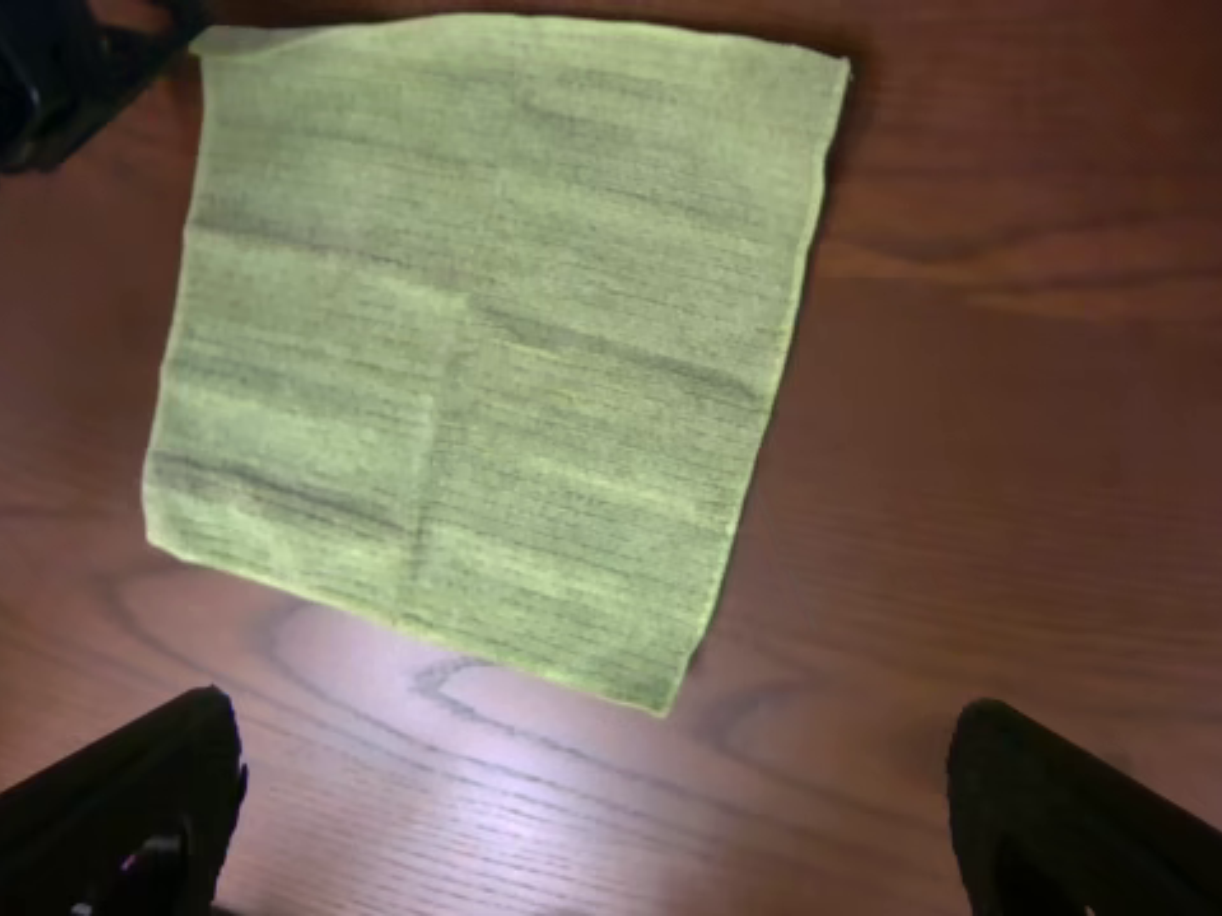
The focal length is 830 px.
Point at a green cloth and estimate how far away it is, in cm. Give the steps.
Location: (507, 192)
Endpoints: (184, 262), (776, 390)
Span in the image = √((776 - 184)² + (390 - 262)²) = 606 px
True span ≈ 30.5 cm
Distance from the camera = focal length × true span / span in the image = 830 × 30.5 / 606 = 41.8 cm
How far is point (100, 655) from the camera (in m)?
0.45
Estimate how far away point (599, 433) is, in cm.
38.7
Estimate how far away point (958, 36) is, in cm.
34.5
